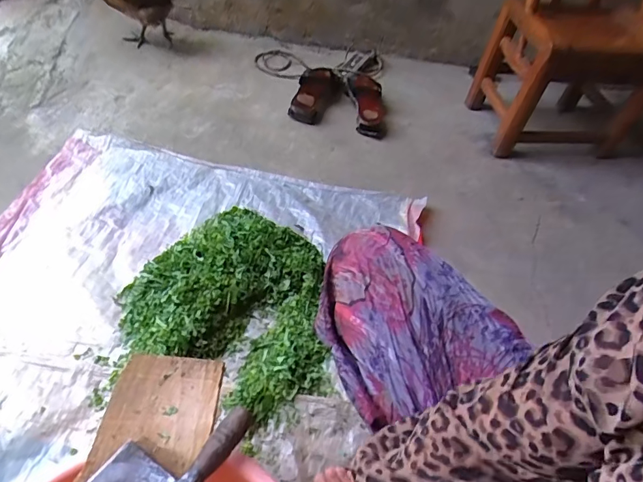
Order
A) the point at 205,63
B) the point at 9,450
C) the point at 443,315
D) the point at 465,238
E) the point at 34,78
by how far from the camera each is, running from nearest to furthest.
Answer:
the point at 443,315, the point at 9,450, the point at 465,238, the point at 34,78, the point at 205,63

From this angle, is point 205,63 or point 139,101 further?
point 205,63

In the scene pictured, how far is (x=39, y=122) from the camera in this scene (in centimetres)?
119.1

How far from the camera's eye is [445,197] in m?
1.254

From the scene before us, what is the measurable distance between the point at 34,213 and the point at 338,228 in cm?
67.8

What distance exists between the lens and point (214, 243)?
878 millimetres

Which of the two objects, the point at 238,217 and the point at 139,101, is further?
the point at 139,101

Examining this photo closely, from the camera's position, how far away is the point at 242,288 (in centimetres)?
84.0

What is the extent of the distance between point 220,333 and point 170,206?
38.1 centimetres

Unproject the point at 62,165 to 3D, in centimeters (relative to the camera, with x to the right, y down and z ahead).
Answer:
(-63.6, -18.5, 109.0)

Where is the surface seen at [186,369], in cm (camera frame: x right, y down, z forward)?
(-18.3, 17.5, 60.4)

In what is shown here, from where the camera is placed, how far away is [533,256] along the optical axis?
1.076 m

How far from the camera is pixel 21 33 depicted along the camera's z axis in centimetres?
131.5

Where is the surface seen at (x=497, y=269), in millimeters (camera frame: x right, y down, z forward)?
(405, 67, 1019)

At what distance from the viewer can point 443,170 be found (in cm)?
129.5

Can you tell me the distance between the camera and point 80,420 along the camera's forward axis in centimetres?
70.1

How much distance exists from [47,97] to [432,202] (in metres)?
1.112

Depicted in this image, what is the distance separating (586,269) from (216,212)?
88.2 centimetres

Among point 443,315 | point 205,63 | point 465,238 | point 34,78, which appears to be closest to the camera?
point 443,315

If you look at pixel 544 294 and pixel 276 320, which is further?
pixel 544 294

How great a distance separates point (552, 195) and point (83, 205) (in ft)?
3.965

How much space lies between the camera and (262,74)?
146.2 cm

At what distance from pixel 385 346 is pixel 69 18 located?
4.932 ft
